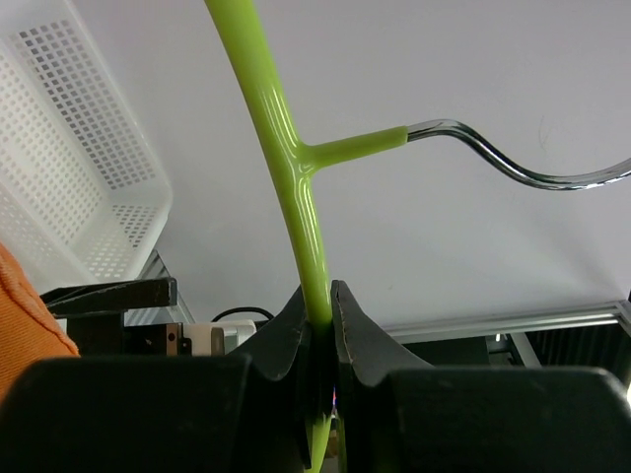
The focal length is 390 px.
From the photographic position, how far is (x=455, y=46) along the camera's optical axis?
0.541 meters

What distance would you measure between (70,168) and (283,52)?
1.213ft

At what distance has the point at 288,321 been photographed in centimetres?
9.8

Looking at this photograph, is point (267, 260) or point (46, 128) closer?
point (46, 128)

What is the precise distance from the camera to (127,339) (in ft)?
0.995

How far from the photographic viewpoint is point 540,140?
606 millimetres

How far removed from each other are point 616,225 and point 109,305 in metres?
0.796

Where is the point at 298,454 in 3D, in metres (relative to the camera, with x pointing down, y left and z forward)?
(0.040, 0.004, 0.071)

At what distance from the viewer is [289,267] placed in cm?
78.2

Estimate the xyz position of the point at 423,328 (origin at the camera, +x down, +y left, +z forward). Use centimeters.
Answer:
(19.9, -22.4, 83.8)

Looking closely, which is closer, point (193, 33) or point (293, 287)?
point (193, 33)

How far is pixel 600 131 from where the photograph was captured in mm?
591

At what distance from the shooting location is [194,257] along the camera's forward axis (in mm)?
784

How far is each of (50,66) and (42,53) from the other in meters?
0.017

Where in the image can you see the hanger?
(284, 159)

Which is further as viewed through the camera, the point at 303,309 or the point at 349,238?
the point at 349,238

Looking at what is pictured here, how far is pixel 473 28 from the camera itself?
20.76 inches

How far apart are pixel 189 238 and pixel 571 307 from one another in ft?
2.608
